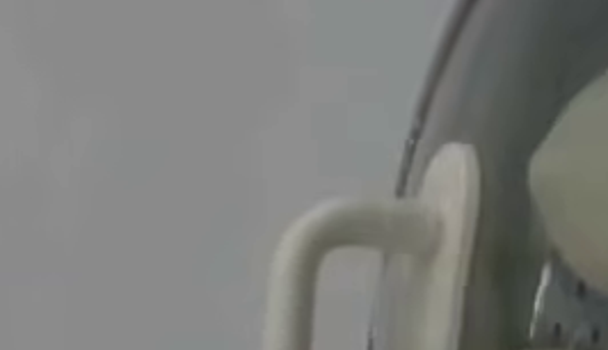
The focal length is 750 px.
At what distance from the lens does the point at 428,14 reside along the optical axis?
1.940 ft

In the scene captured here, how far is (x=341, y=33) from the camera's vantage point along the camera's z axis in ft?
1.902

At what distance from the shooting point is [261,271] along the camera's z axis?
541mm

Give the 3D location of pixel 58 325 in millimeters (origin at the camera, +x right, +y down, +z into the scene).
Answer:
(-174, 106, 510)

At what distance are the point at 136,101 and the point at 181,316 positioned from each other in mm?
159

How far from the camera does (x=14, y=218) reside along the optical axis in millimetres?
519

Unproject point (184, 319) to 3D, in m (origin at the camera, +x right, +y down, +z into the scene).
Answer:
(-0.086, 0.103, 0.526)

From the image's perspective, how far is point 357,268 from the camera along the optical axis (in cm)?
55.3

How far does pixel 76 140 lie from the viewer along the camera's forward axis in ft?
1.758

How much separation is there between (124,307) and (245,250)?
3.78 inches

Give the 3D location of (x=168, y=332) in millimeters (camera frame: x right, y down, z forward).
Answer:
(-97, 112, 522)

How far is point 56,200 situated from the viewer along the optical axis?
52.6cm

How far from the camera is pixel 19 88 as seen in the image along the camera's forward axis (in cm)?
53.6

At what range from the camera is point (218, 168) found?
0.549m
